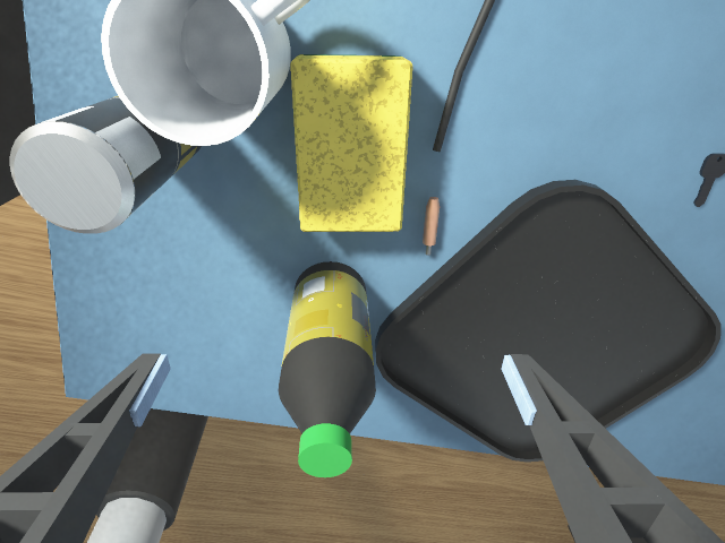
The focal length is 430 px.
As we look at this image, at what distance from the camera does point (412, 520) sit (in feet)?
6.128

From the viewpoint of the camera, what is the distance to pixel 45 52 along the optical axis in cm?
28.6

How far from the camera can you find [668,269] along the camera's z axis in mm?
384

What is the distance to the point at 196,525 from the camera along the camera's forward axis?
1811 millimetres

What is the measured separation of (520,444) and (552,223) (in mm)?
280

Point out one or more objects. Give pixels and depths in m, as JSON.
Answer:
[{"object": "mug", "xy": [197, 62], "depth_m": 0.290}, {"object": "plug", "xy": [431, 224], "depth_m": 0.350}, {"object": "sponge", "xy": [351, 140], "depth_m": 0.285}, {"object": "can", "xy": [93, 166], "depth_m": 0.192}, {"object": "bottle", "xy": [327, 365], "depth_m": 0.268}, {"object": "tray", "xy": [552, 308], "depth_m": 0.407}]

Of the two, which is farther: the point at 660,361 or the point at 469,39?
the point at 660,361

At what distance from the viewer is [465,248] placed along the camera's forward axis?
1.213 ft

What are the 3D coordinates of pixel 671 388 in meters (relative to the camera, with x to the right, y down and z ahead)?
(0.336, 0.128, 0.474)

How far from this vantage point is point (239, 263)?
1.218 feet

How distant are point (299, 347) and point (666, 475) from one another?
0.548 metres

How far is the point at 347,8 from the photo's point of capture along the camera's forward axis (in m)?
0.281

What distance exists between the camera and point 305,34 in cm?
28.8

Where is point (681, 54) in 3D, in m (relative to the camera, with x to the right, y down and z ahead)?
(0.223, -0.152, 0.305)

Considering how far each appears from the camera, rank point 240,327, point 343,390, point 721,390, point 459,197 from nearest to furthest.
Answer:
point 343,390
point 459,197
point 240,327
point 721,390

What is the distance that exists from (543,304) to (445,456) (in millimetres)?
1433

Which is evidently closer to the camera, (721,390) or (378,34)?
(378,34)

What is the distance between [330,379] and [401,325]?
6.18 inches
